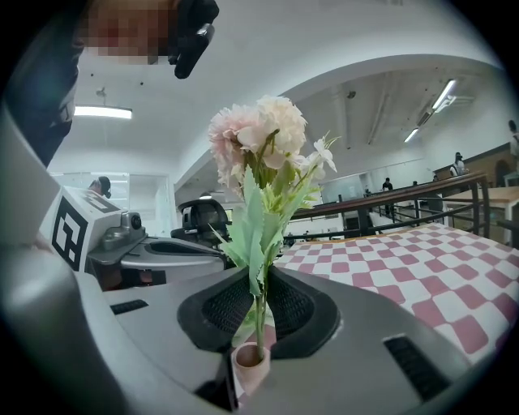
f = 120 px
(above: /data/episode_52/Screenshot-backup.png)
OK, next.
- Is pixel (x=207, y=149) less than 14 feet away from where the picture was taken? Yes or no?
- Yes.
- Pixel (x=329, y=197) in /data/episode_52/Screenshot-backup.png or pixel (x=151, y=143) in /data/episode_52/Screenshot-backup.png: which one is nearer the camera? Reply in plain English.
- Comparing pixel (x=329, y=197) in /data/episode_52/Screenshot-backup.png and pixel (x=151, y=143) in /data/episode_52/Screenshot-backup.png, the smaller distance from the camera belongs to pixel (x=151, y=143) in /data/episode_52/Screenshot-backup.png.
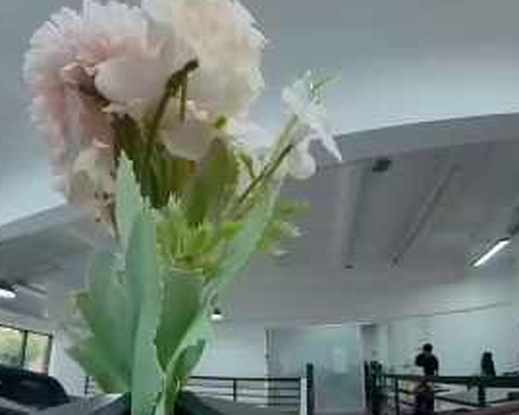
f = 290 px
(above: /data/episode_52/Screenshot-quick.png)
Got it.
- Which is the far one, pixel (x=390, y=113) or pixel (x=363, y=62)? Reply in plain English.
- Comparing pixel (x=363, y=62) and pixel (x=390, y=113), the more distant object is pixel (x=363, y=62).
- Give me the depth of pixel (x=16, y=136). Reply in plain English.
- From where the picture was taken, pixel (x=16, y=136) is about 8.7 feet away.
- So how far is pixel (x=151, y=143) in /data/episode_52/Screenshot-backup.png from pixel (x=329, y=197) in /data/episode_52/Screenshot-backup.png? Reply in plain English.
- A straight line from pixel (x=151, y=143) in /data/episode_52/Screenshot-backup.png to pixel (x=329, y=197) in /data/episode_52/Screenshot-backup.png would be 28.9 feet long.
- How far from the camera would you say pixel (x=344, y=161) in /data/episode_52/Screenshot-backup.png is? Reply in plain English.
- Pixel (x=344, y=161) in /data/episode_52/Screenshot-backup.png appears at a camera distance of 18.2 feet.
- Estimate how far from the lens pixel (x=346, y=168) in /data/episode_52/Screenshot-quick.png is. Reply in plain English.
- Pixel (x=346, y=168) in /data/episode_52/Screenshot-quick.png is at a depth of 14.4 feet.
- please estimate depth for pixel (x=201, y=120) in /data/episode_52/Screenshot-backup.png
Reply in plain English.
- The distance from the camera to pixel (x=201, y=120) in /data/episode_52/Screenshot-backup.png comes out to 7.5 feet.
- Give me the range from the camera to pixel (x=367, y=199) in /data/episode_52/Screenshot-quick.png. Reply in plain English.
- Seen from the camera, pixel (x=367, y=199) in /data/episode_52/Screenshot-quick.png lies at a depth of 16.6 feet.
